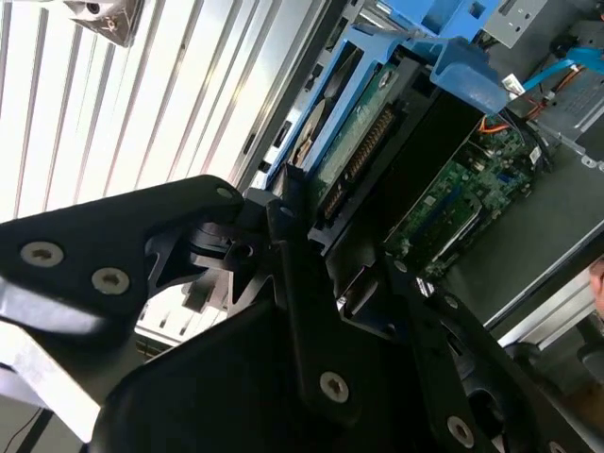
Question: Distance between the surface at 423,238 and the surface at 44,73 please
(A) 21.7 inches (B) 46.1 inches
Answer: (A) 21.7 inches

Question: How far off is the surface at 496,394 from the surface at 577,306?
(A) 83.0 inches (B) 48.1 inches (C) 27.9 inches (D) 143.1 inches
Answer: (C) 27.9 inches

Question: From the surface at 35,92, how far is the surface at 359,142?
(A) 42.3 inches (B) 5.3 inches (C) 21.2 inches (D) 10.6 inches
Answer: (C) 21.2 inches

